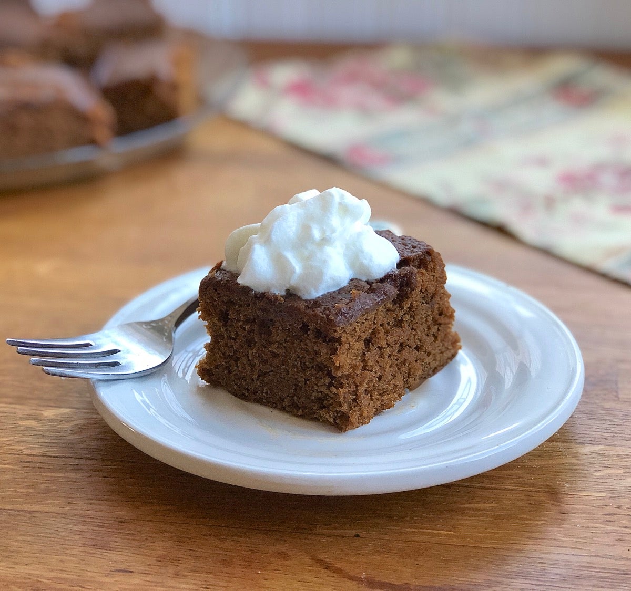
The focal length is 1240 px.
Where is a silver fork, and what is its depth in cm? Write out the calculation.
Location: (108, 348)
Endpoints: (31, 362), (195, 309)
Span in the image = √((195 − 31)² + (362 − 309)²) = 172 px
True span ≈ 6.0 cm
Depth = focal length × true span / span in the image = 1240 × 6.0 / 172 = 43.3 cm
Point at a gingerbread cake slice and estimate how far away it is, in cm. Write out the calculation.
Location: (332, 338)
Endpoints: (199, 363), (453, 321)
Span in the image = √((453 − 199)² + (363 − 321)²) = 257 px
True span ≈ 8.8 cm
Depth = focal length × true span / span in the image = 1240 × 8.8 / 257 = 42.5 cm
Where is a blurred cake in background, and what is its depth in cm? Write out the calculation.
Location: (145, 82)
Endpoints: (92, 82), (193, 82)
Span in the image = 193 − 92 = 101 px
True span ≈ 6.2 cm
Depth = focal length × true span / span in the image = 1240 × 6.2 / 101 = 76.1 cm
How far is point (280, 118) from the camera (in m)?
0.792
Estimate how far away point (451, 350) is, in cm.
45.2
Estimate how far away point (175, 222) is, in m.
0.640
